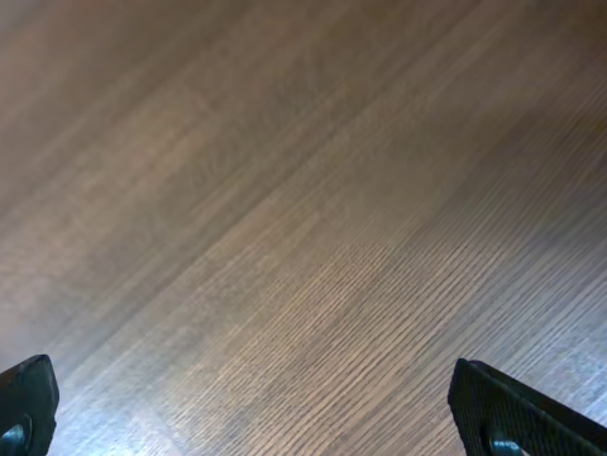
Query: For this image, determine the depth of the spot at [521, 313]. (in cm) Answer in JSON.
Result: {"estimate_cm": 25.9}
Query: how far away is the spot at [410, 205] from the camera in this shot
(in cm) Answer in JSON.
Result: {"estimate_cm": 27.3}
Query: Report the depth value at the spot at [272, 205]. (in cm) Answer in JSON.
Result: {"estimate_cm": 27.5}
Query: Estimate, in the real 3D scene, the distance from the spot at [272, 205] to the spot at [56, 255]. (in cm) Answer in JSON.
Result: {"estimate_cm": 15.7}
Query: In three-dimensional space, how far apart are the spot at [521, 313] and the spot at [476, 327] (cm)? Answer in JSON.
Result: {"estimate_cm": 2.8}
Query: Distance of the spot at [56, 255] from the lens (cm)? Answer in JSON.
Result: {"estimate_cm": 27.3}
Query: Depth reading at the spot at [176, 218] (cm)? Answer in JSON.
Result: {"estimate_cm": 27.5}
